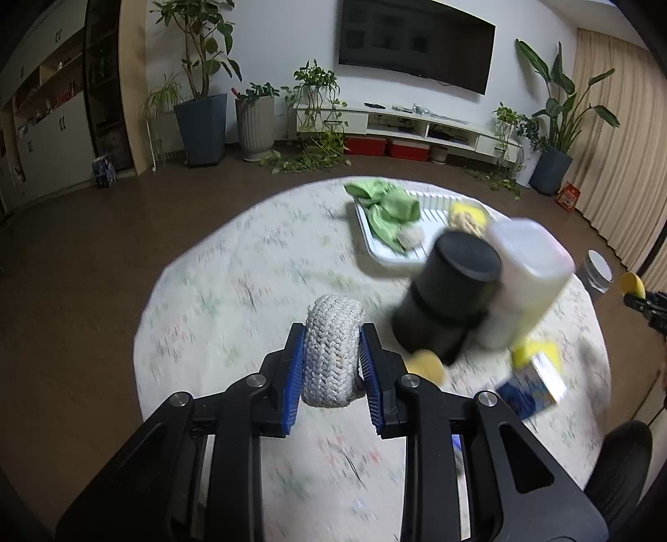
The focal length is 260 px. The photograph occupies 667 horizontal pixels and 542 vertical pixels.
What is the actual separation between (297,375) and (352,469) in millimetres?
148

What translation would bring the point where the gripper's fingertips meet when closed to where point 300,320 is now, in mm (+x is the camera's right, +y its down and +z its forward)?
(-32, 23, 139)

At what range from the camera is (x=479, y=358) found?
0.24 m

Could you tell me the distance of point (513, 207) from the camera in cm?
158.6

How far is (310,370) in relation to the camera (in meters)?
0.10

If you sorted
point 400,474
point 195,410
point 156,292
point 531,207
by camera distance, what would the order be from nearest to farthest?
point 195,410, point 400,474, point 156,292, point 531,207

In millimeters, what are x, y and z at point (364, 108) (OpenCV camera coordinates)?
(243, -1130, 1592)

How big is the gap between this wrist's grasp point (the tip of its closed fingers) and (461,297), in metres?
0.12

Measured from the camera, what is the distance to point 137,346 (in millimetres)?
227

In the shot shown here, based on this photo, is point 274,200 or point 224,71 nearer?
point 274,200

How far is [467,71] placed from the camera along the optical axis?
149.9cm

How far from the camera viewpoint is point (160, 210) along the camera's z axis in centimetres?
127.3

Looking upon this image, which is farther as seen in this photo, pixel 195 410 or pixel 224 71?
pixel 224 71

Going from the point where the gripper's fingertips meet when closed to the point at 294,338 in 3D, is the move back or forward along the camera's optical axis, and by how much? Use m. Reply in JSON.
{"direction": "back", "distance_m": 0.027}

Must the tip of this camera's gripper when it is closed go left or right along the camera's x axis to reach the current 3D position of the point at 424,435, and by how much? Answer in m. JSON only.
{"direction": "right", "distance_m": 0.024}

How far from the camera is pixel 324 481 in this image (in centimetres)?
15.2

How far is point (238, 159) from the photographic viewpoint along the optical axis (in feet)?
5.87

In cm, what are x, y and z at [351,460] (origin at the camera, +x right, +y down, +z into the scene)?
(1.7, 16.0, 16.8)

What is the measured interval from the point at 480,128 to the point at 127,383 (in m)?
2.87

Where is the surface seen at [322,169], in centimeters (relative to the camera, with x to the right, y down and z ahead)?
(-5.9, -65.4, 166.8)

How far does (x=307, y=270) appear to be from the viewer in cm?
32.4

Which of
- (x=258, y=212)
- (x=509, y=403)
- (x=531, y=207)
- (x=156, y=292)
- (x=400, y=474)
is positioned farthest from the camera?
(x=531, y=207)

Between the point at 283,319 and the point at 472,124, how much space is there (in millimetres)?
2464

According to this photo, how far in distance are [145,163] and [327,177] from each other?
1.66m

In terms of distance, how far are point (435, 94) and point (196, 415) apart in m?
2.43

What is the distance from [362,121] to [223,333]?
1.80 m

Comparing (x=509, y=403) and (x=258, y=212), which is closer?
(x=509, y=403)
